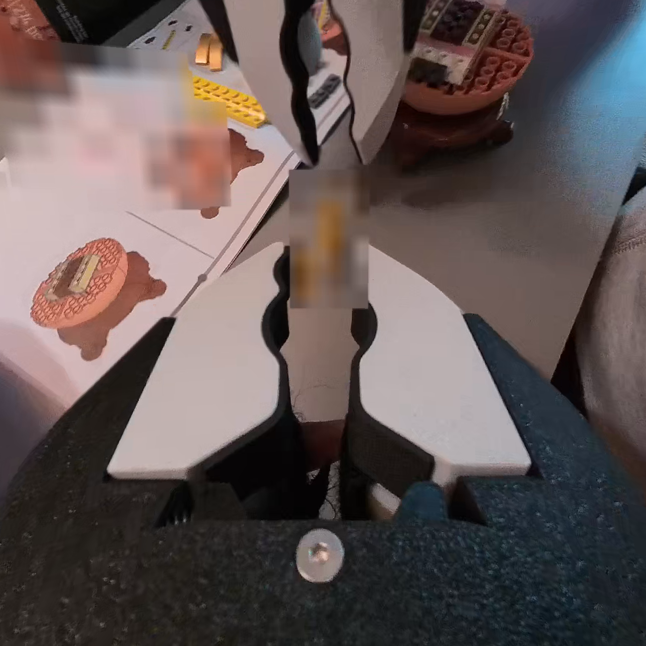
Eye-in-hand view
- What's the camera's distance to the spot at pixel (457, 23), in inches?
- Its depth is about 7.1 inches.
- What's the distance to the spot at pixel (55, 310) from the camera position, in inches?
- The spot at pixel (55, 310) sits about 8.2 inches away.
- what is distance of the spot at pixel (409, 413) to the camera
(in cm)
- The spot at pixel (409, 413) sits about 7.4 centimetres away.
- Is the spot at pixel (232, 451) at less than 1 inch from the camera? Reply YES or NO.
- NO
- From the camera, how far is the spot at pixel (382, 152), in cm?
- It's about 23.7 centimetres away.
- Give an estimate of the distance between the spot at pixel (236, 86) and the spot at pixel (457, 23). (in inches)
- Around 5.9 inches.
